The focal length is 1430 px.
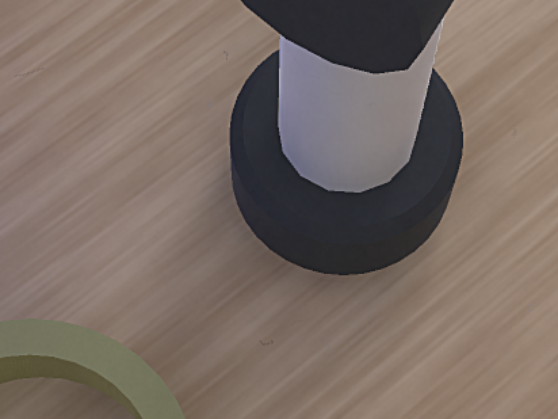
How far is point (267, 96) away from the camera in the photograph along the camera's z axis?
1.405 feet

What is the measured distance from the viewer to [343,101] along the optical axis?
362 millimetres

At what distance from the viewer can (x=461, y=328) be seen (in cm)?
43.8

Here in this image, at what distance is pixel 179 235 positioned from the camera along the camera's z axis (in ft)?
1.473

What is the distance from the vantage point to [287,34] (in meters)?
0.326

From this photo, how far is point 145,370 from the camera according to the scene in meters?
0.408

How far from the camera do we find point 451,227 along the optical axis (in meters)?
0.451
